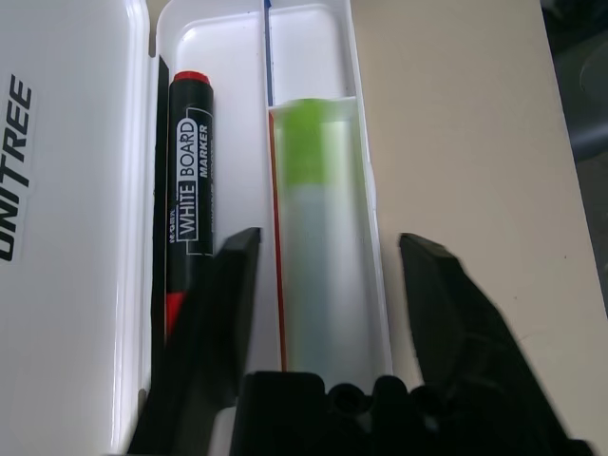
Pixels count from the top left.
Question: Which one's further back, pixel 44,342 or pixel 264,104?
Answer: Pixel 264,104

